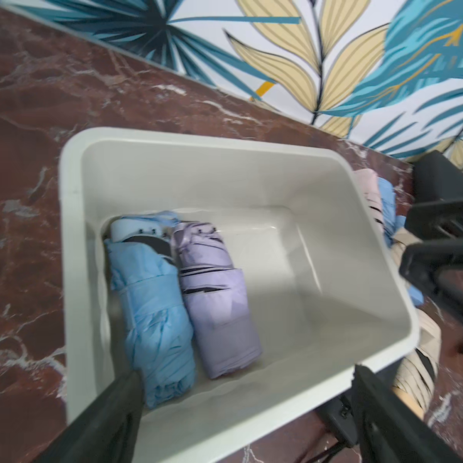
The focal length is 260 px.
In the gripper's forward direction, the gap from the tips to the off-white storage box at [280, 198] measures 28 cm.
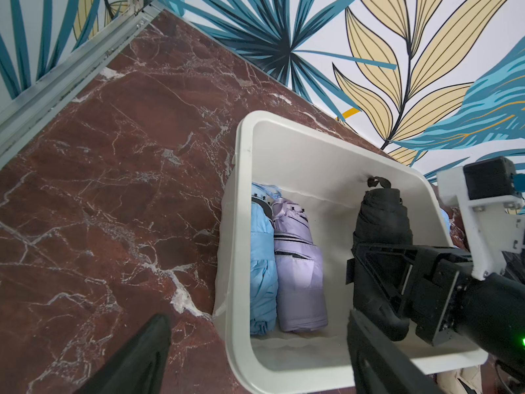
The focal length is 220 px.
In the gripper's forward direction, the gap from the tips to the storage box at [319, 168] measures 21 cm.
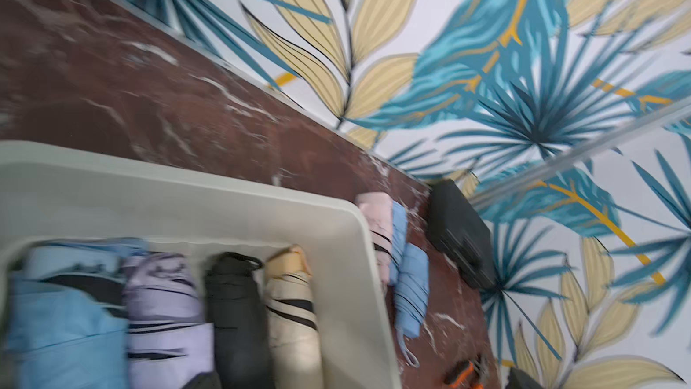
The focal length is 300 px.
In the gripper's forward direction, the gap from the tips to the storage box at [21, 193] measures 10 cm.
